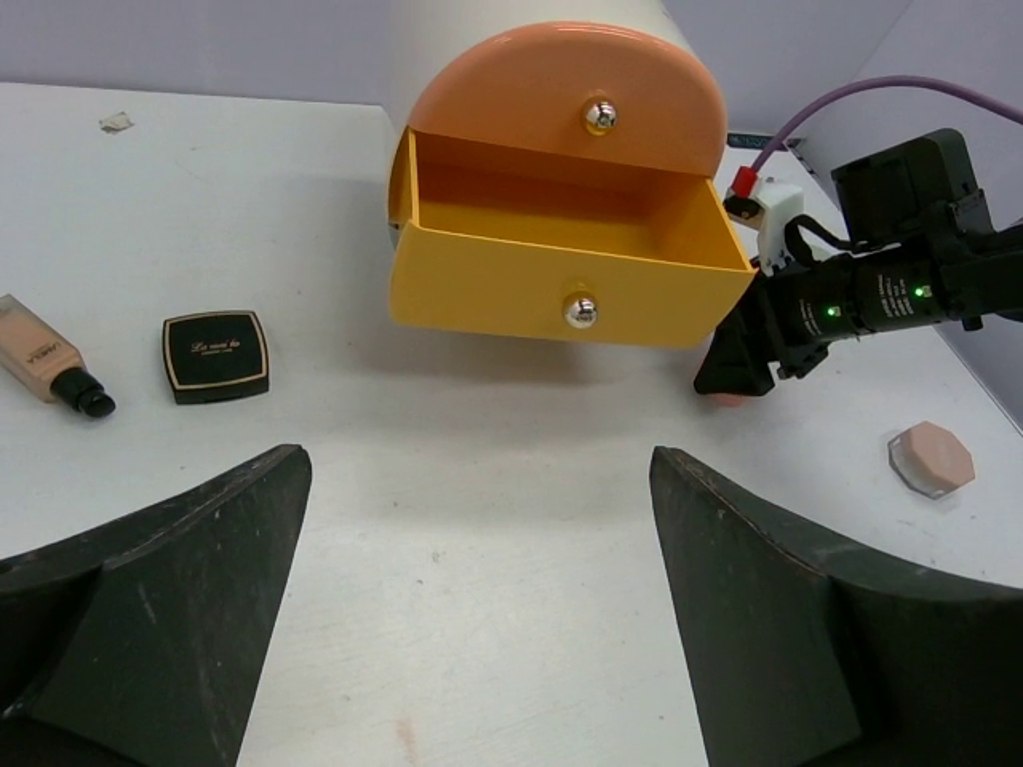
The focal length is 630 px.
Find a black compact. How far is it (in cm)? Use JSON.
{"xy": [216, 355], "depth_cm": 43.2}
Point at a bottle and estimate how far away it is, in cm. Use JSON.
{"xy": [48, 355], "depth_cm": 38.7}
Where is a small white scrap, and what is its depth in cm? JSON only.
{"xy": [115, 119], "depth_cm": 55.6}
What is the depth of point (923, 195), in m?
0.382
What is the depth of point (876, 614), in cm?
5.9
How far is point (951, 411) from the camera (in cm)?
64.7
